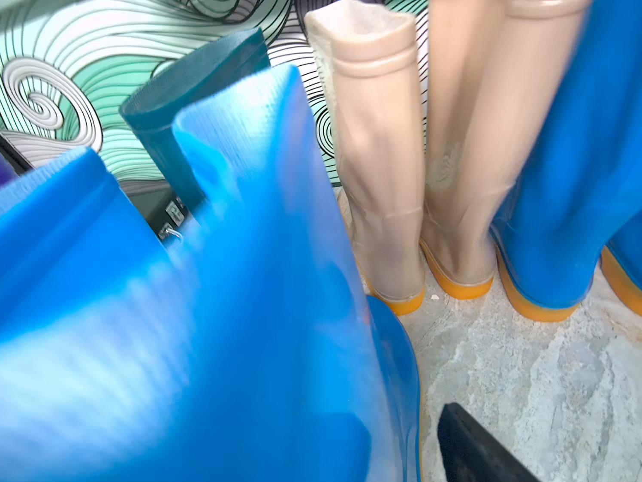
Prompt: If the end effector wanted to touch the beige boot at x=361, y=38, how should it shift along each of its own axes (inches)? Answer in a sentence.
Response: The move is 1.0 in to the right, 4.6 in up and 5.2 in forward.

Prompt: Does the orange-soled blue boot at x=633, y=115 lie closer than 6 in to the tips of the claw? Answer yes or no.
Response: no

